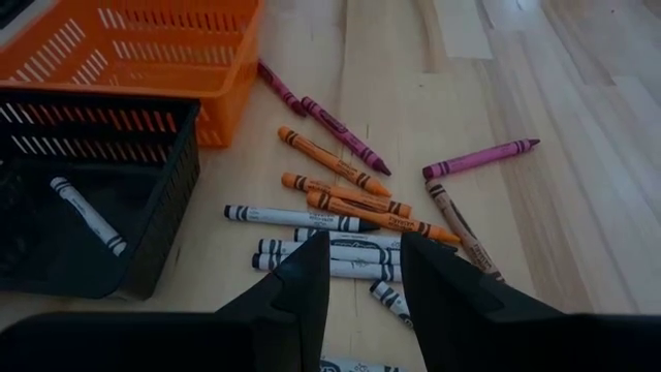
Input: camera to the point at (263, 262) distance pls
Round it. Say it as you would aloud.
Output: Eighteen centimetres
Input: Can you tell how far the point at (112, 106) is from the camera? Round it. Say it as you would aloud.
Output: Nineteen centimetres
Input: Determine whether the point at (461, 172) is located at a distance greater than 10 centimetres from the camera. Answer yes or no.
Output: Yes
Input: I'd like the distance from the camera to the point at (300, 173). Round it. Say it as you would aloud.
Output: Twenty-two centimetres
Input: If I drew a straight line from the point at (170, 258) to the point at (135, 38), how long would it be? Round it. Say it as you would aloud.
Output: Twenty centimetres
